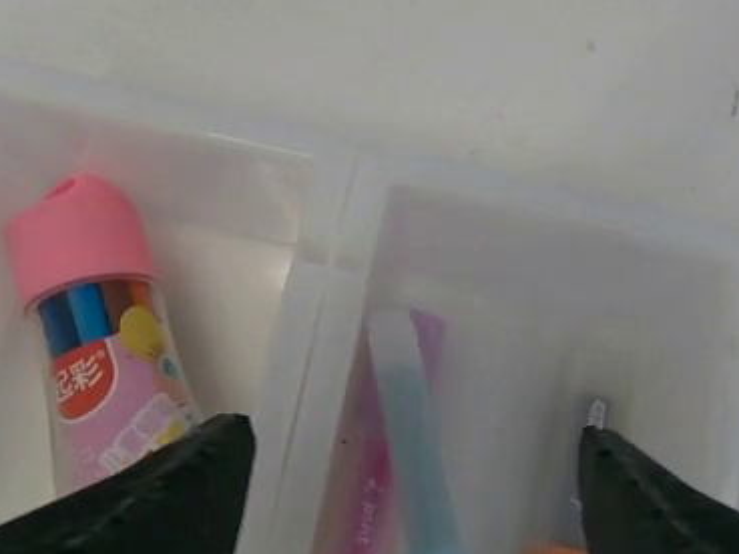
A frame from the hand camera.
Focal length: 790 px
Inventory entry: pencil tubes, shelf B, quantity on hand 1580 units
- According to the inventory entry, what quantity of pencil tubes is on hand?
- 1580 units
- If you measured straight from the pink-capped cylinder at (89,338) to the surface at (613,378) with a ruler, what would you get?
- The straight-line distance between the pink-capped cylinder at (89,338) and the surface at (613,378) is 17.5 cm.
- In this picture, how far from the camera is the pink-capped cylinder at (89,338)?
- From the viewpoint of this photo, the pink-capped cylinder at (89,338) is 24.2 cm away.
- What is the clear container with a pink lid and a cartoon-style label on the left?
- A tube of colored pencils
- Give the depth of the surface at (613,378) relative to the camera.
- The camera sees the surface at (613,378) at a depth of 27.5 cm.
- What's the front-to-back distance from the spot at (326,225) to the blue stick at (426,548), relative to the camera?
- Relative to the camera, the blue stick at (426,548) is deeper than the spot at (326,225) by 3.4 cm.
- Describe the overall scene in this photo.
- Translucent, whitish bins sit on a pale surface, seen from above. The left one holds a pink-capped tube of colored pencils, and the right one holds a light blue stick-like item and a purple-pink one. Two dark gripper fingers reach in from the bottom of the view.
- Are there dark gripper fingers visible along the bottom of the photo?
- Yes, there are two.
